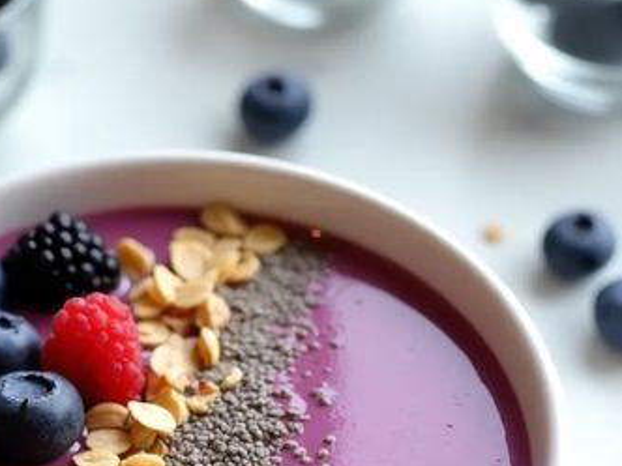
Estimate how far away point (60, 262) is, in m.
0.429
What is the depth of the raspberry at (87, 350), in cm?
41.2
